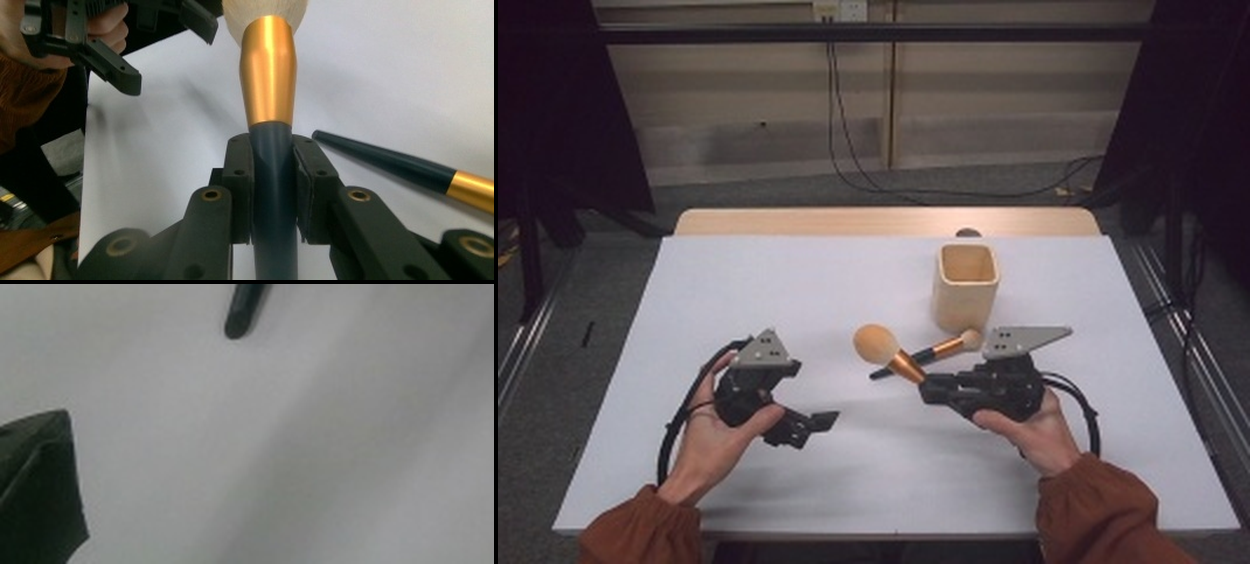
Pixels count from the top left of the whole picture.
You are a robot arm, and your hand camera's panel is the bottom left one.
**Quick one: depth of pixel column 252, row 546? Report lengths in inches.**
Close to 6.8 inches.

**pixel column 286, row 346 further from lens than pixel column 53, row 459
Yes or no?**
yes

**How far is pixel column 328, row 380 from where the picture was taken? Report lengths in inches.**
The depth is 8.1 inches.

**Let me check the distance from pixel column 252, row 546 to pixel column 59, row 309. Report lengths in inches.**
About 4.5 inches apart.

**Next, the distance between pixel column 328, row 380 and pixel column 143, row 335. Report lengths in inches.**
The distance is about 2.7 inches.

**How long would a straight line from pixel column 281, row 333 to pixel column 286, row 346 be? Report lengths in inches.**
The distance is about 0.3 inches.

